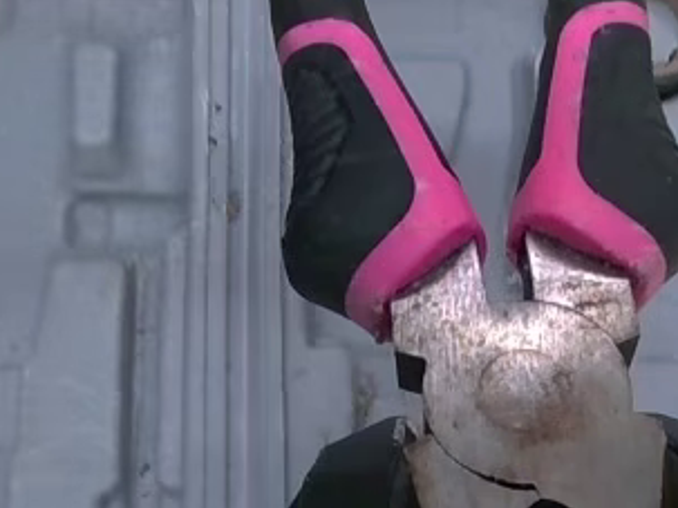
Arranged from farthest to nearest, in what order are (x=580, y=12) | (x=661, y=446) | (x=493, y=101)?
(x=493, y=101) > (x=580, y=12) > (x=661, y=446)

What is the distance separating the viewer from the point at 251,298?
0.628ft

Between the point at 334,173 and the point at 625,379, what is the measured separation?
0.039m

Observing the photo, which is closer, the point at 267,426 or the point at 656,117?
the point at 656,117

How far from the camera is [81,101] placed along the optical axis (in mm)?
213

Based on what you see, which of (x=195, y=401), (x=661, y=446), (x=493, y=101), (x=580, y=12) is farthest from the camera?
(x=493, y=101)

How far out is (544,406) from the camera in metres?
0.085

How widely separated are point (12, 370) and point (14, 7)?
0.088m

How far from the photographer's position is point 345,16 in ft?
0.363

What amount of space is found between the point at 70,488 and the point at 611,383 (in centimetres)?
12.8

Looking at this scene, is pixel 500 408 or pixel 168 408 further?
pixel 168 408

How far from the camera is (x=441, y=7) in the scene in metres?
0.223

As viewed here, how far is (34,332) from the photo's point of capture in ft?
0.646

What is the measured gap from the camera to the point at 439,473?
82 mm

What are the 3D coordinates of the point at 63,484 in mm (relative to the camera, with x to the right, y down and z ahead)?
(-55, 46, 178)

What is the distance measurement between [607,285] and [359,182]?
29 millimetres

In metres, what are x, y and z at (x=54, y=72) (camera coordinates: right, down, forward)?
(-0.065, -0.041, 0.219)

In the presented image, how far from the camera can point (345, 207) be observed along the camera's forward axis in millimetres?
97

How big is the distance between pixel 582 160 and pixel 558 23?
0.82 inches

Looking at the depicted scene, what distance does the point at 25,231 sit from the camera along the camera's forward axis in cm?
20.5

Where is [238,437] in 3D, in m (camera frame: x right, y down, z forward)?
(-0.021, 0.038, 0.181)

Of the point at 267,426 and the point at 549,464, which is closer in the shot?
the point at 549,464
